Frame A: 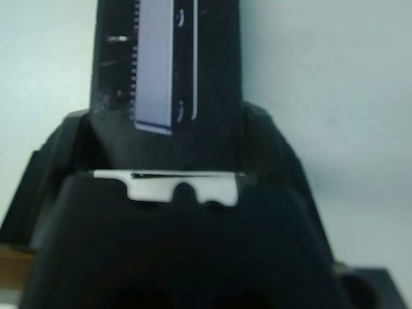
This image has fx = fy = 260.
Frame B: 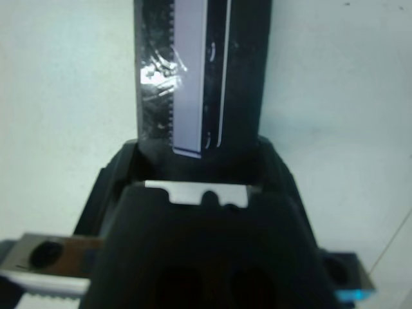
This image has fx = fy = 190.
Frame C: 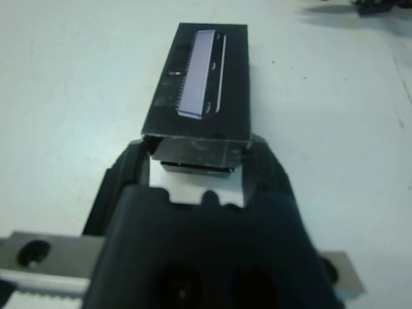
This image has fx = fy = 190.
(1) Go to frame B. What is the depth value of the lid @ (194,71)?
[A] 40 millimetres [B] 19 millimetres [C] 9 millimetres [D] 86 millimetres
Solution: [D] 86 millimetres
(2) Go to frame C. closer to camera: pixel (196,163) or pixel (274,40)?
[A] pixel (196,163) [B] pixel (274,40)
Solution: [A] pixel (196,163)
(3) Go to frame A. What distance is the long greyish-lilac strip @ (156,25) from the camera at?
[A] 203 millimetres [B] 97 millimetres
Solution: [B] 97 millimetres
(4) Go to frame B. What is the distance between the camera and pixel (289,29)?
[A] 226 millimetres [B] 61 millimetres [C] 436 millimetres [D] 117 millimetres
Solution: [D] 117 millimetres
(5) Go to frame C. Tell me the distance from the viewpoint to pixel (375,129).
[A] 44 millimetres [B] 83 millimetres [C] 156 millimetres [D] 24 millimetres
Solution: [C] 156 millimetres
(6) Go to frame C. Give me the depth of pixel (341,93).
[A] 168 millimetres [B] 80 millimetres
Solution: [A] 168 millimetres
